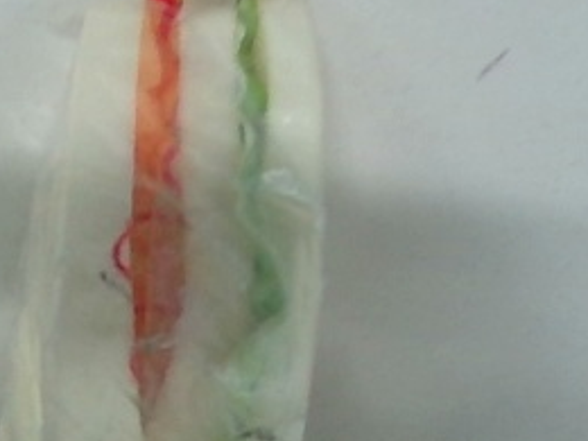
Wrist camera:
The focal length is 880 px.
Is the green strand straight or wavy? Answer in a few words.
It is wavy
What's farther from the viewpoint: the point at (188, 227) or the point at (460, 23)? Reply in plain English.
The point at (460, 23) is further away.
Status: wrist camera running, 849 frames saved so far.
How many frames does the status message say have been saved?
The status message says 849 frames have been saved.
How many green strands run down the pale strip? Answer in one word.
One
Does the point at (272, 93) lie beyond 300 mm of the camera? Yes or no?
no
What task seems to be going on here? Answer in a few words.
Unclear, perhaps handling colored strands
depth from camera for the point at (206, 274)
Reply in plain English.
It's roughly 138 mm from the lens.
